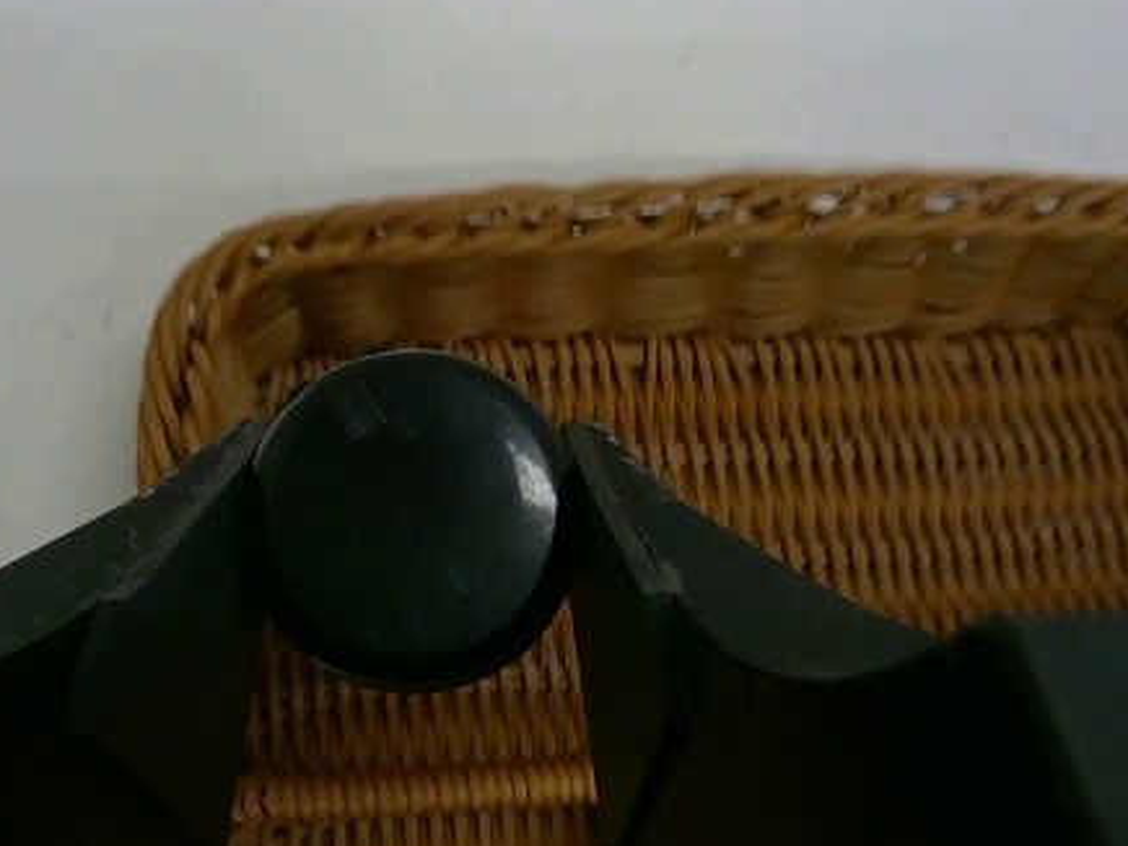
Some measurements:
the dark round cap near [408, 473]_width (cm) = 3.5
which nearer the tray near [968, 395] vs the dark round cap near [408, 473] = dark round cap
